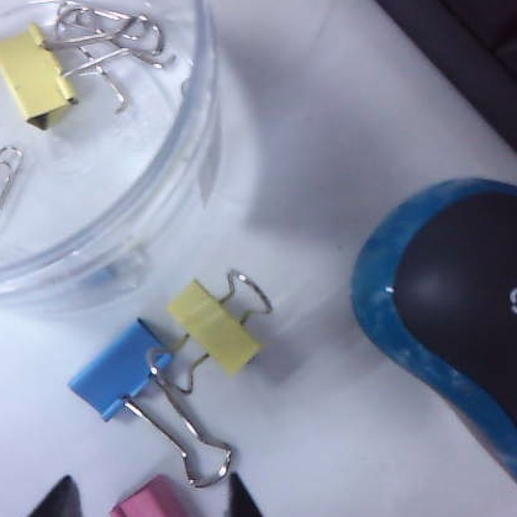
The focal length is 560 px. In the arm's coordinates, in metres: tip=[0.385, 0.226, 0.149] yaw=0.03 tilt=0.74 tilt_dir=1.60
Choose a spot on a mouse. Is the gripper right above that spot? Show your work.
Mouse: at (474, 278)
Spot straight below the gripper: (178, 439)
Offset right in the image ≈ 0.067 m
Offset up in the image ≈ 0.040 m
Image right, in the arm's axes = (cos(yaw), sin(yaw)) = (cos(0.03), sin(0.03)) = (1.000, 0.030)
Image up, in the arm's axes = (-sin(yaw), cos(yaw)) = (-0.030, 1.000)
Move = offset right · image right + offset up · image up = 0.067 · (1.000, 0.030) + 0.040 · (-0.030, 1.000) = (0.066, 0.042) m
New position = tip + move = (0.385, 0.226) + (0.066, 0.042) = (0.451, 0.268) m
Length of the move = √(0.066² + 0.042²) = 0.078 m
Lined up (within 0.02 m)? 0.078 ≥ 0.02, so no
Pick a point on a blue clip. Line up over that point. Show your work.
Blue clip: at (117, 375)
Spot straight below the gripper: (178, 439)
Offset right in the image ≈ -0.017 m
Offset up in the image ≈ 0.017 m
Image right, in the arm's axes = (cos(yaw), sin(yaw)) = (cos(0.03), sin(0.03)) = (1.000, 0.030)
Image up, in the arm's axes = (-sin(yaw), cos(yaw)) = (-0.030, 1.000)
Move = offset right · image right + offset up · image up = -0.017 · (1.000, 0.030) + 0.017 · (-0.030, 1.000) = (-0.018, 0.016) m
New position = tip + move = (0.385, 0.226) + (-0.018, 0.016) = (0.367, 0.242) m
Length of the move = √((-0.018)² + 0.016²) = 0.024 m
Lined up before moving (within 0.02 m)? 0.024 ≥ 0.02, so no
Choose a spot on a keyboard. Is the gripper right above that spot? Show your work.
Keyboard: at (510, 33)
Spot straight below the gripper: (178, 439)
Offset right in the image ≈ 0.086 m
Offset up in the image ≈ 0.107 m
Image right, in the arm's axes = (cos(yaw), sin(yaw)) = (cos(0.03), sin(0.03)) = (1.000, 0.030)
Image up, in the arm's axes = (-sin(yaw), cos(yaw)) = (-0.030, 1.000)
Move = offset right · image right + offset up · image up = 0.086 · (1.000, 0.030) + 0.107 · (-0.030, 1.000) = (0.083, 0.110) m
New position = tip + move = (0.385, 0.226) + (0.083, 0.110) = (0.468, 0.336) m
Length of the move = √(0.083² + 0.110²) = 0.138 m
Lined up (within 0.02 m)? 0.138 ≥ 0.02, so no
